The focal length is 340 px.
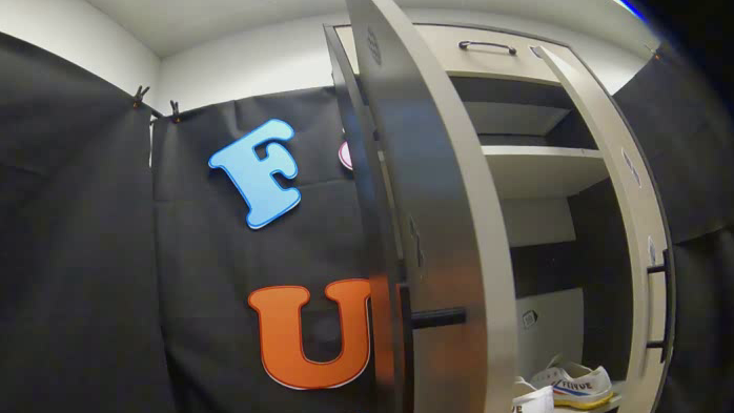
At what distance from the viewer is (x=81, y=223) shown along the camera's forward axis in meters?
0.553

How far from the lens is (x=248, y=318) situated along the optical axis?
0.814 metres

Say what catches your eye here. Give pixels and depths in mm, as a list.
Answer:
- shoe cabinet [542,170]: 516 mm

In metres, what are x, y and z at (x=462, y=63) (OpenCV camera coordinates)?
(0.169, -0.265, 0.486)

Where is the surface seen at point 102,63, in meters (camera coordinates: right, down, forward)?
(-1.074, -0.851, 1.065)

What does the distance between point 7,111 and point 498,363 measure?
0.868 metres

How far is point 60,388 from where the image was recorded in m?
0.346

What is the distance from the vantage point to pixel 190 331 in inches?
30.30

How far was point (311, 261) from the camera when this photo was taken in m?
0.903

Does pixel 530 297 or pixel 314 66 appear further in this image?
pixel 314 66

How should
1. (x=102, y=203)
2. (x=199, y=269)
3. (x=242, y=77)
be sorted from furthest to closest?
1. (x=242, y=77)
2. (x=199, y=269)
3. (x=102, y=203)

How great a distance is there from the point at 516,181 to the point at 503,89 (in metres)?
0.182

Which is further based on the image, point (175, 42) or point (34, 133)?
point (175, 42)

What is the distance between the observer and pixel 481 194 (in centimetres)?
15.2

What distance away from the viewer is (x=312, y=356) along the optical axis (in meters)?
0.805

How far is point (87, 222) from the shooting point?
1.888 ft

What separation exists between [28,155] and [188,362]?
29.86 inches

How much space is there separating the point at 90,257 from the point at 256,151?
59.4cm
